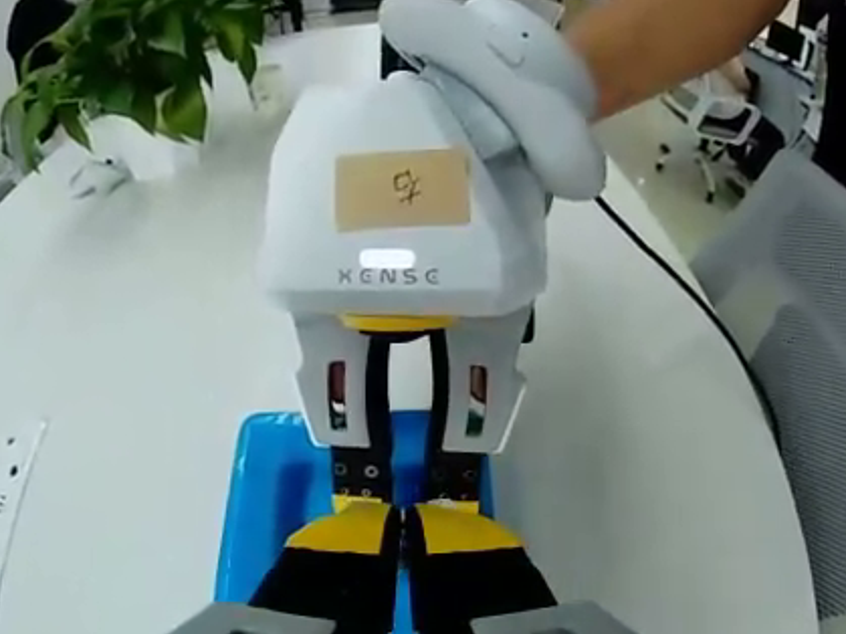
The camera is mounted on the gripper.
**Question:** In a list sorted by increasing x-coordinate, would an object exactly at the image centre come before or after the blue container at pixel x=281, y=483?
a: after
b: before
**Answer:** a

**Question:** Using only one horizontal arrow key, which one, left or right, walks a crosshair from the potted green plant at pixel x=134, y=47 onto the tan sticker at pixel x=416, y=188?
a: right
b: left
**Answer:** a

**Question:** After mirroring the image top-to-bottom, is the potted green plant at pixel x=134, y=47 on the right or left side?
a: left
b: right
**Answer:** a

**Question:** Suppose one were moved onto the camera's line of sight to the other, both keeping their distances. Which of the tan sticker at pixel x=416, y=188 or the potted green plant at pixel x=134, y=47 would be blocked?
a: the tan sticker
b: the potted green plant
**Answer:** b

